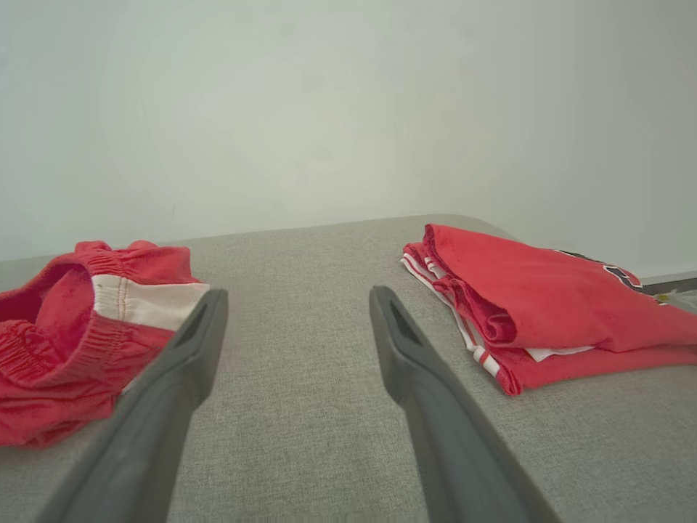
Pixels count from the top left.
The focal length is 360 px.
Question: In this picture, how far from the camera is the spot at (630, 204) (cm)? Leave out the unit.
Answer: 80.3

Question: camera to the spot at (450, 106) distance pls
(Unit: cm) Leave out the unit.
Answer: 63.4

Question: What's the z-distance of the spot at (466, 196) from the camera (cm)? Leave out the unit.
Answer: 70.8

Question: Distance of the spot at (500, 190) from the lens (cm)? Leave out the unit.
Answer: 71.9

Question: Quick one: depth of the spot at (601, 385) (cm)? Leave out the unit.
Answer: 23.9

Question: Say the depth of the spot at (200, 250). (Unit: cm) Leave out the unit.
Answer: 41.8

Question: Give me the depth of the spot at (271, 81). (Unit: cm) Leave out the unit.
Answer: 55.7

